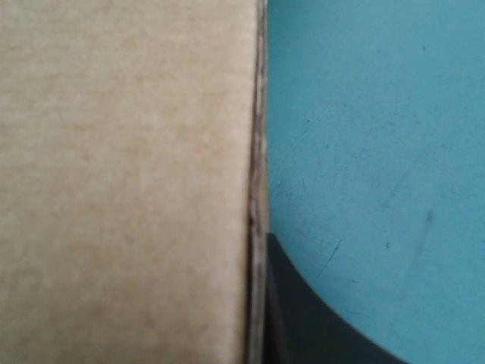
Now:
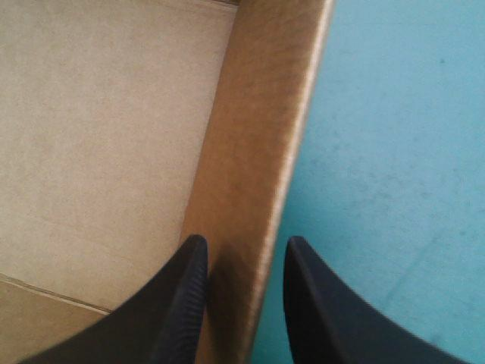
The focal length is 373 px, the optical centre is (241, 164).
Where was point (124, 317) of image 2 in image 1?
on the gripper
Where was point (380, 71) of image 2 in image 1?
[403, 40]
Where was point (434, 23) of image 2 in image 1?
[436, 12]
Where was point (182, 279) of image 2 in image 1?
on the gripper
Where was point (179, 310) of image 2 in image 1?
on the gripper
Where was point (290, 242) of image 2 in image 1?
on the gripper
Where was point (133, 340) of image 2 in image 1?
on the gripper
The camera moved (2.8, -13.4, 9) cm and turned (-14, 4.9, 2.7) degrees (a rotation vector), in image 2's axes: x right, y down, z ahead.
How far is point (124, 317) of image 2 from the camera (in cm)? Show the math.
In image 1: it moves with the camera, so can't triangulate
Depth by eye ≈ 7.4 cm
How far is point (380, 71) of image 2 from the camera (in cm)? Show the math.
In image 1: (403, 40)
Lens distortion: small
Without the rotation = (403, 40) rotated by (14, -4.9, -2.7) degrees = (375, -74)
Parallax in y = -74 − 71 = -145 px
Pixels from centre = -74 − 164 = -238 px
Depth = (focal length × move down − pixels from centre × move ahead) / parallax = (373 × (-13.4) − (-238) × 9) / (-145) = (-4998.2 − (-2142)) / (-145) = -2856.2 / (-145) = 19.7 cm
